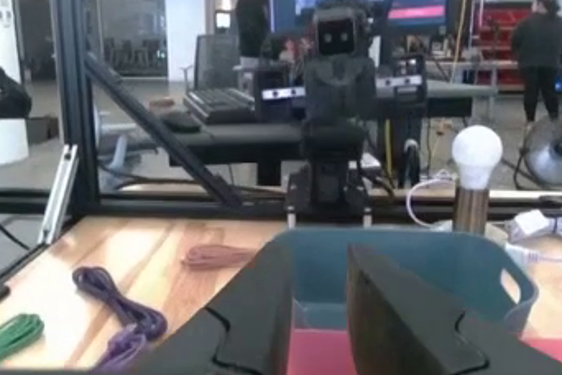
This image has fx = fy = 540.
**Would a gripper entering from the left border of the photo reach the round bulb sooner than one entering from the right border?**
no

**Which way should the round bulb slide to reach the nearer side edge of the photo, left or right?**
right

